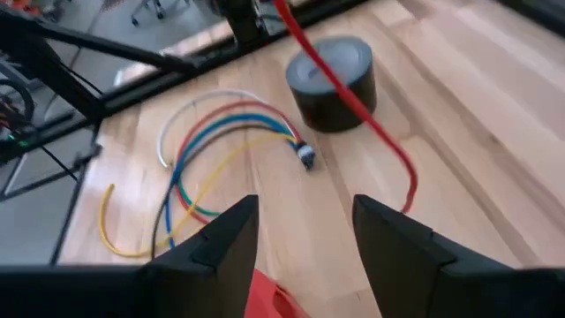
How far is pixel (x=87, y=40) from where the picture was taken?
Options: 93.2 centimetres | 48.8 centimetres
Answer: 48.8 centimetres
Length of the straight line joining pixel (x=250, y=86) and pixel (x=493, y=193)?
Options: 37.9 centimetres | 66.5 centimetres
Answer: 37.9 centimetres
I want to know how far pixel (x=157, y=164) is from the camera.
Options: 87.3 centimetres | 24.0 centimetres | 45.8 centimetres
Answer: 45.8 centimetres
distance camera pixel (x=228, y=180)
Options: 8.1 centimetres | 38.8 centimetres | 17.8 centimetres | 3.7 centimetres
Answer: 38.8 centimetres
Which sits further from the lens, pixel (x=250, y=86) or pixel (x=515, y=117)?
Options: pixel (x=250, y=86) | pixel (x=515, y=117)
Answer: pixel (x=250, y=86)
How much further from the lens than pixel (x=493, y=193) is pixel (x=86, y=228)?
Options: 1.7 centimetres | 3.6 centimetres | 16.2 centimetres | 7.6 centimetres
Answer: 16.2 centimetres
